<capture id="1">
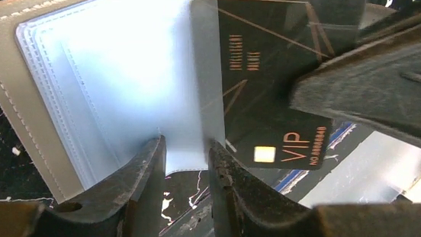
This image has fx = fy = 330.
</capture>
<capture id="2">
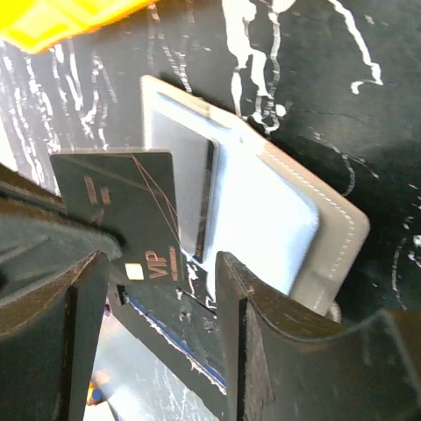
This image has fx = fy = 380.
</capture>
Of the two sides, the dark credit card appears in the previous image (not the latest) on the right.
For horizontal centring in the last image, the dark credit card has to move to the right.
